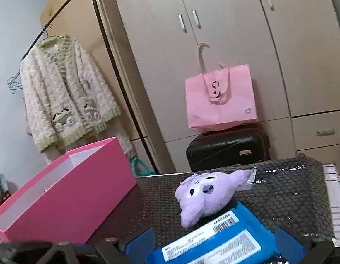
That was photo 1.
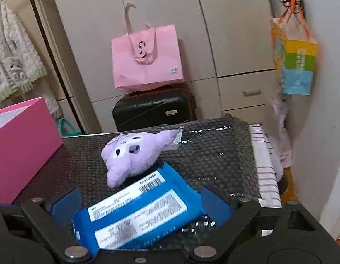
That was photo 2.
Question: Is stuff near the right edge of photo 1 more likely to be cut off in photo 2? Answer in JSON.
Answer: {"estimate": "no"}

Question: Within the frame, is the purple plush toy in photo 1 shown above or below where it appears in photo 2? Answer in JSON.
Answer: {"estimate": "below"}

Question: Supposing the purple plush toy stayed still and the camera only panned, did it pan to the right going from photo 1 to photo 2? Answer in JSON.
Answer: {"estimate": "yes"}

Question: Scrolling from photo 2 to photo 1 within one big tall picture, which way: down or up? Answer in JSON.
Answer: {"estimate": "up"}

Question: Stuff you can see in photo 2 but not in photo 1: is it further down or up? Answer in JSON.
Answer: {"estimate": "down"}

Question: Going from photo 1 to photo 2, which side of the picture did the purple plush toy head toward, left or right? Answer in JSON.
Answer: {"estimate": "left"}

